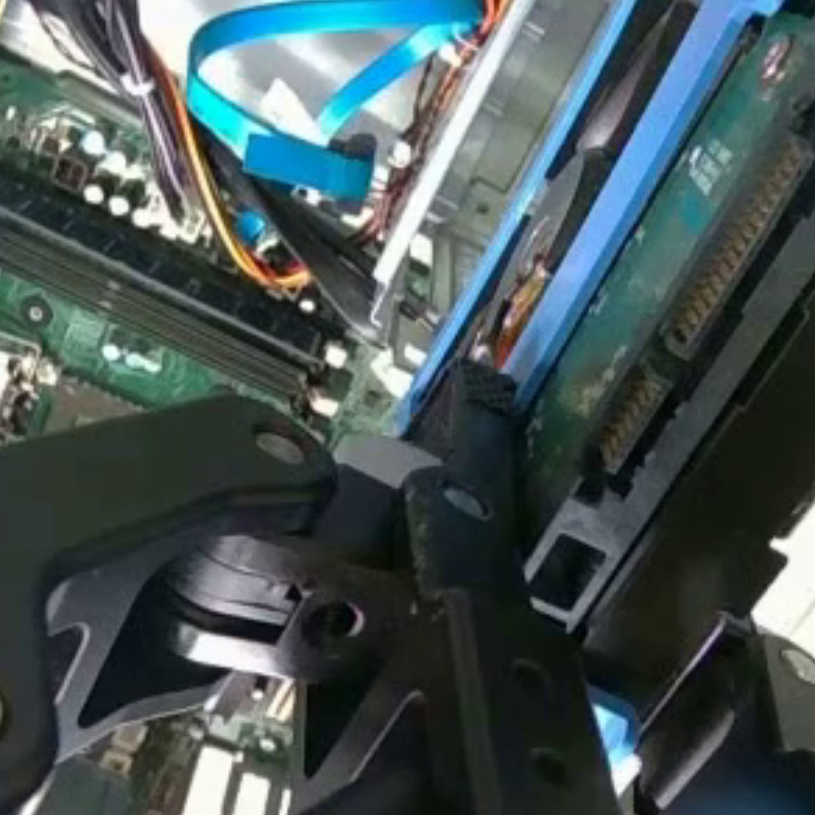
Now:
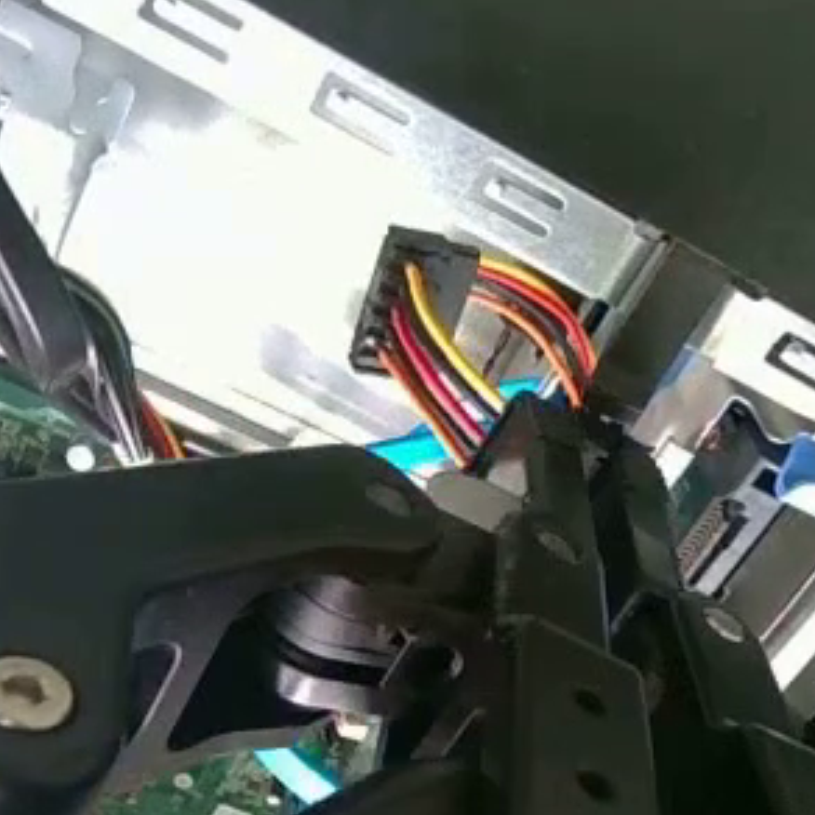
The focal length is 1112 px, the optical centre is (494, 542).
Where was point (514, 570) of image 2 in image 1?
on the gripper
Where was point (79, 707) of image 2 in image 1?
on the gripper
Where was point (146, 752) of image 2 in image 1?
on the gripper
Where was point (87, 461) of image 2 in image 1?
[98, 145]
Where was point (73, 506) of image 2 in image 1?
on the gripper
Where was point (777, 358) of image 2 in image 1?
out of view
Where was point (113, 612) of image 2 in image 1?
on the gripper
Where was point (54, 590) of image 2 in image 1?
on the gripper
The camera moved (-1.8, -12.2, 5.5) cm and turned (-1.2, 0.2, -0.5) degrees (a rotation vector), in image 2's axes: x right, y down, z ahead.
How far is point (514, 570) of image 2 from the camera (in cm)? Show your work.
Match in image 1: it moves with the camera, so can't triangulate
Depth ≈ 11.0 cm
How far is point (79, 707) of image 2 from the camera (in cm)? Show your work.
Match in image 1: it moves with the camera, so can't triangulate
Depth ≈ 7.2 cm
